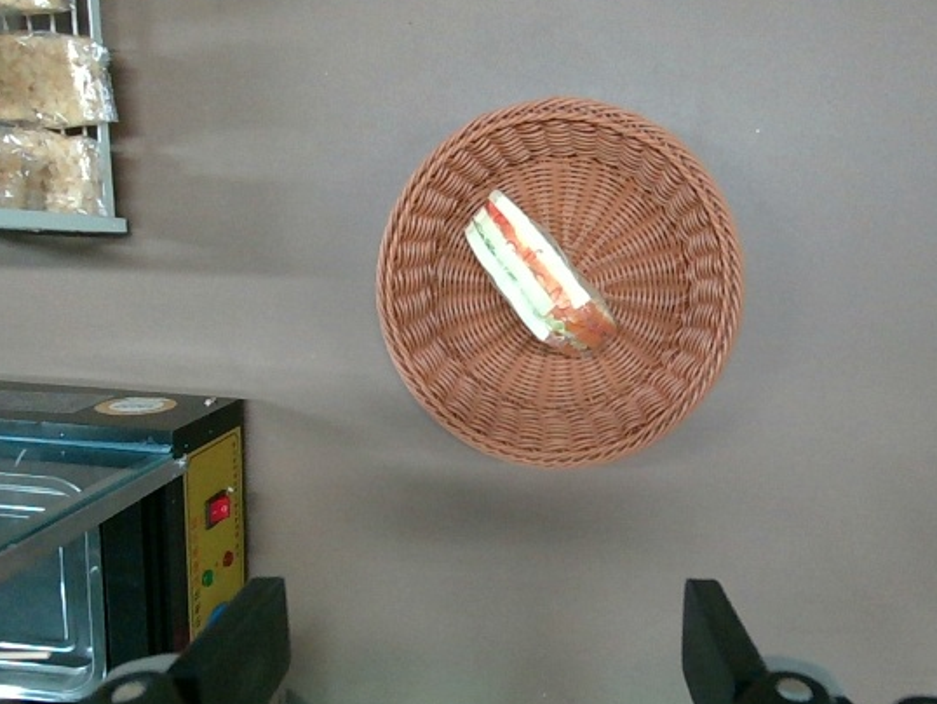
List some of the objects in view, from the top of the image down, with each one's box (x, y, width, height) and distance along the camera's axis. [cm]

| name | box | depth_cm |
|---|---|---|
| brown wicker basket | [378, 98, 366, 369] | 56.8 |
| packaged bread | [465, 190, 152, 164] | 49.6 |
| white round object | [103, 653, 76, 30] | 51.8 |

